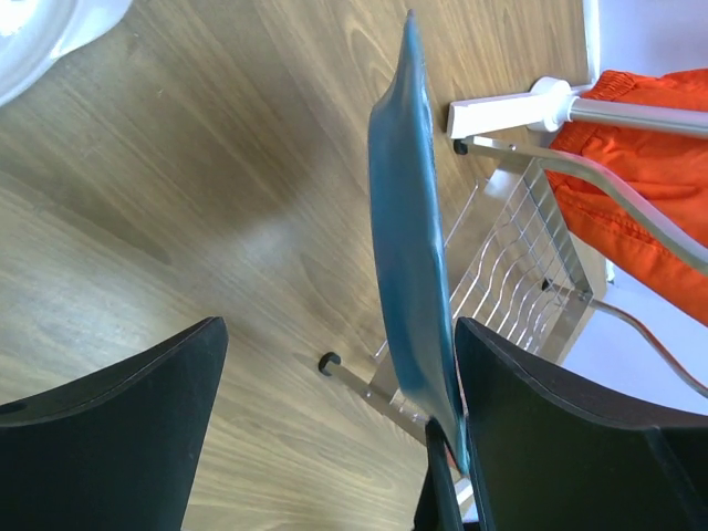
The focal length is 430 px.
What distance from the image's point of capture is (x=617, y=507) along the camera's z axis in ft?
0.20

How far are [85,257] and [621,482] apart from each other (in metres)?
0.28

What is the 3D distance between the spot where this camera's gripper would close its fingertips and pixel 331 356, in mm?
280

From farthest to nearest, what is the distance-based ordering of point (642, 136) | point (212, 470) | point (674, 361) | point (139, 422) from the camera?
point (674, 361)
point (642, 136)
point (212, 470)
point (139, 422)

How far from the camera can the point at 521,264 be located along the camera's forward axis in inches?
25.12

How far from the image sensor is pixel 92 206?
246mm

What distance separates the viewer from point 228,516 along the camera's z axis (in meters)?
0.41

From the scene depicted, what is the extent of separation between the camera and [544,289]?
0.72 metres

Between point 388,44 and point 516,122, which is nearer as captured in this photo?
point 388,44

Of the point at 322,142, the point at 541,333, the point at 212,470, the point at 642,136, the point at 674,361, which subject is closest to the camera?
the point at 322,142

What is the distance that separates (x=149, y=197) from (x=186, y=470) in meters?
0.20

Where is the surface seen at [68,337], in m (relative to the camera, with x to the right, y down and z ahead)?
(-0.176, 0.041, 0.261)

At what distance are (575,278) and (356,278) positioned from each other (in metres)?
0.40

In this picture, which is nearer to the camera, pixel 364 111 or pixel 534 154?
pixel 364 111

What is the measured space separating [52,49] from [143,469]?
0.20m

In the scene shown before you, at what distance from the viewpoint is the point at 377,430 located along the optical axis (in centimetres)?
53.1

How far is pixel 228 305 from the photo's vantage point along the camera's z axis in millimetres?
329

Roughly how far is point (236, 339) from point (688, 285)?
43.0 centimetres

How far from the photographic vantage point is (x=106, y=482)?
0.08 meters

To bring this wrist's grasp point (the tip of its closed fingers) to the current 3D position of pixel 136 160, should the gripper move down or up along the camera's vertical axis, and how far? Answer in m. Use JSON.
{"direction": "up", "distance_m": 0.083}

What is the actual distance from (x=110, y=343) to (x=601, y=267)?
2.997ft

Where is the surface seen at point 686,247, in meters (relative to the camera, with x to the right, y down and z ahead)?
(0.218, -0.016, 0.284)

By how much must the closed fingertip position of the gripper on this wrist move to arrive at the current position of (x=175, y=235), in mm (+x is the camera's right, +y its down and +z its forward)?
(-113, -42, 135)

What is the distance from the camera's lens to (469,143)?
0.43 metres

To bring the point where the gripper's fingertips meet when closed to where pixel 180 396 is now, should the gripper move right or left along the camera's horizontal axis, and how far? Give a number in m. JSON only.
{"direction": "left", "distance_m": 0.039}

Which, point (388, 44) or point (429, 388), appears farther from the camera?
point (388, 44)

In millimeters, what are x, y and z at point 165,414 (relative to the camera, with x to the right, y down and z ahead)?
(-46, 34, 103)
